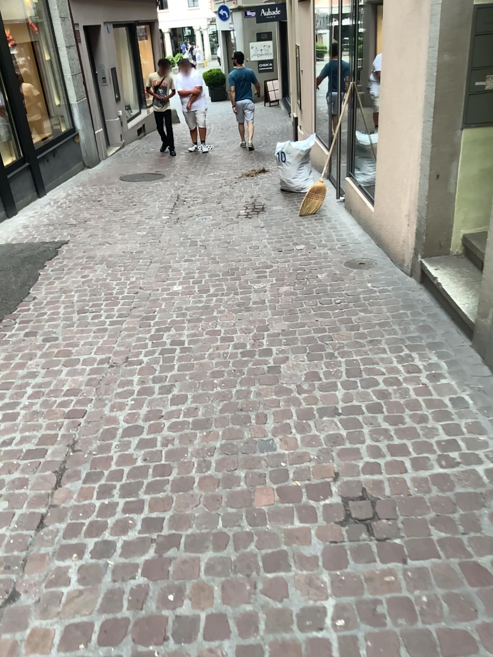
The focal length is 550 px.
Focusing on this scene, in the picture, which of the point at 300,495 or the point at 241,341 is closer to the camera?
the point at 300,495

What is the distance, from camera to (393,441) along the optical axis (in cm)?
240

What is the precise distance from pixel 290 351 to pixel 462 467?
1262mm

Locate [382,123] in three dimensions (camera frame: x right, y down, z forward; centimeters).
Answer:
(111, -160, 439)

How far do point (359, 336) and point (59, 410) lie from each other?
1779 millimetres

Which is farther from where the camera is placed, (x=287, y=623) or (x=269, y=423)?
(x=269, y=423)

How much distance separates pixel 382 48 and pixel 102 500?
12.5 ft

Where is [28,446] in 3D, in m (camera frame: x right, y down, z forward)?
(-1.04, 0.60, 2.60)

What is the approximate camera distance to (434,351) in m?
3.07

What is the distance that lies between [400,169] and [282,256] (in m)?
1.26

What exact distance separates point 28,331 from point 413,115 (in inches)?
117

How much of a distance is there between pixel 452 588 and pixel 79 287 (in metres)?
3.59

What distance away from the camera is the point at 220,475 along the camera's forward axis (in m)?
2.31

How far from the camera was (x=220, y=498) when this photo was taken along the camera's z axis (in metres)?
2.19

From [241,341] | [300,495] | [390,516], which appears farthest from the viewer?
[241,341]

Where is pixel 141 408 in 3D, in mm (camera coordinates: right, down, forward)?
(-541, 451, 2832)

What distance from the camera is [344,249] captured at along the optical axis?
16.0 ft

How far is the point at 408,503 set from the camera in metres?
2.07

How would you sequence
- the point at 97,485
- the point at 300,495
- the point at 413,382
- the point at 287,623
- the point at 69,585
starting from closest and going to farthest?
the point at 287,623 < the point at 69,585 < the point at 300,495 < the point at 97,485 < the point at 413,382

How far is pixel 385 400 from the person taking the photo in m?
2.69

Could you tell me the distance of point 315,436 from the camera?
249 cm

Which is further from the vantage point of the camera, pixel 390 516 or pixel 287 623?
pixel 390 516

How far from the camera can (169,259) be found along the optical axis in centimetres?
495
